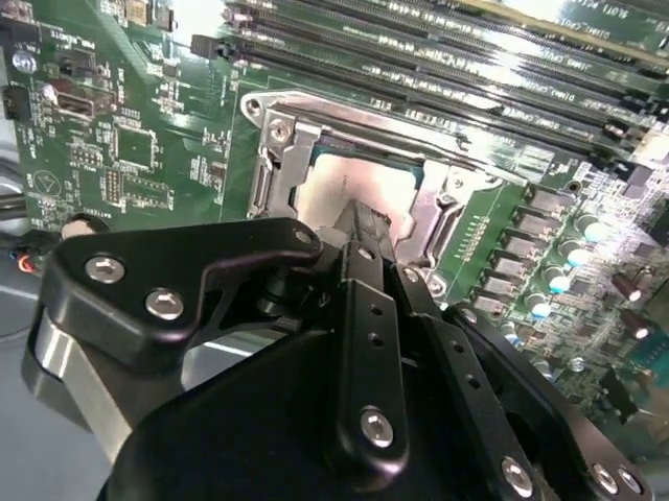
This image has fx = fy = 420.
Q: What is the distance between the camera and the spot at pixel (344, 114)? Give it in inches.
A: 6.1 in.
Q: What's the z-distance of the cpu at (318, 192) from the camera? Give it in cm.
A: 16.5 cm.
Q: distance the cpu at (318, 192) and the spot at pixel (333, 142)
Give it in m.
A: 0.021 m.
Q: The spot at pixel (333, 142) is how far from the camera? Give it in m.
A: 0.157 m.
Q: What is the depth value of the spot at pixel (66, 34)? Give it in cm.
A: 15.1 cm.
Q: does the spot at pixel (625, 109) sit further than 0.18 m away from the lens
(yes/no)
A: No.
